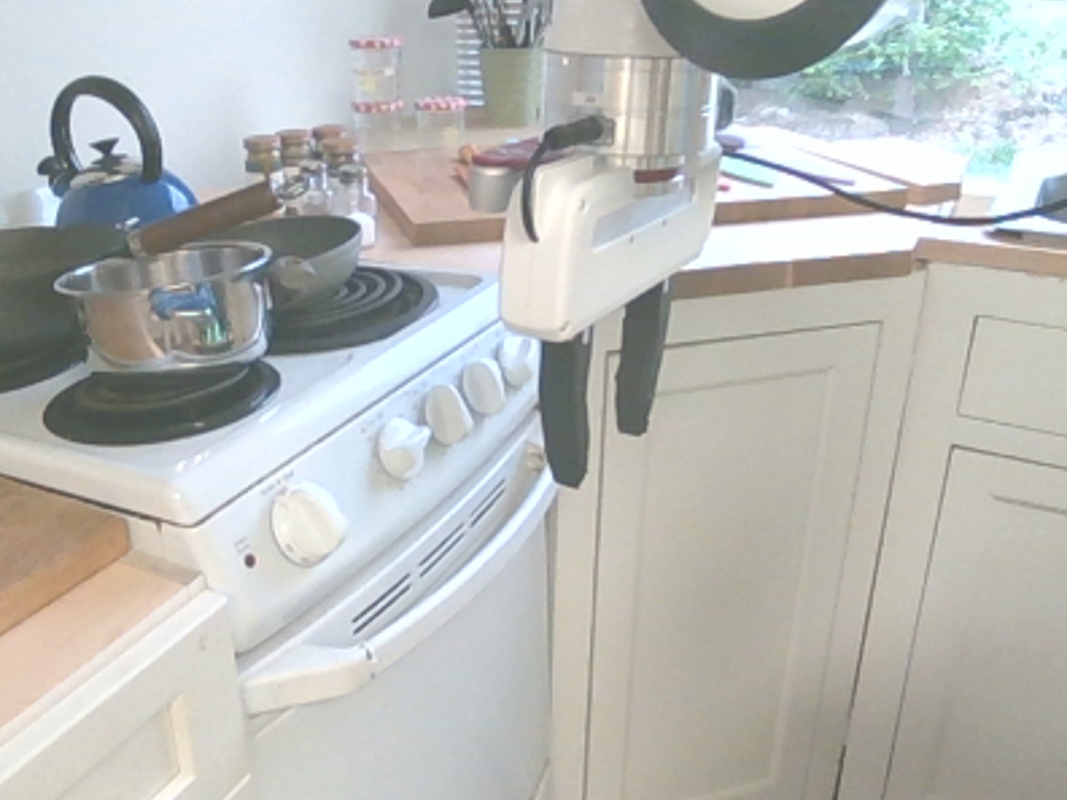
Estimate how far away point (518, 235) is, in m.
0.490
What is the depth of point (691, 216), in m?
0.603
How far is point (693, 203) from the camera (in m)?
0.603
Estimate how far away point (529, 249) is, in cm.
48.7
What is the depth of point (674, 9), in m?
0.403
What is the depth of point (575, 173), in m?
0.481
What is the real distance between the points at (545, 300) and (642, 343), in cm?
15.4
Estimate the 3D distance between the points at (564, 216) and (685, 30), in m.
0.098
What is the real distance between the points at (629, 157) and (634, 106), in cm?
3.0
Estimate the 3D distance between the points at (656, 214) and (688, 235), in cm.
5.6
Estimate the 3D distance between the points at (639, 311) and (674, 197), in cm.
6.9
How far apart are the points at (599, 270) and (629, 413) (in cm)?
15.4
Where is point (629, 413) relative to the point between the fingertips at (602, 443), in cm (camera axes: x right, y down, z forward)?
2.2, -1.6, 2.9
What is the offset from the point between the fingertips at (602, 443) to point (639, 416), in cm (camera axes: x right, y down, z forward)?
2.8, -1.5, 2.5
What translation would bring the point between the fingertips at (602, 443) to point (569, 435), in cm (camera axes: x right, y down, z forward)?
-2.7, -0.7, -5.1
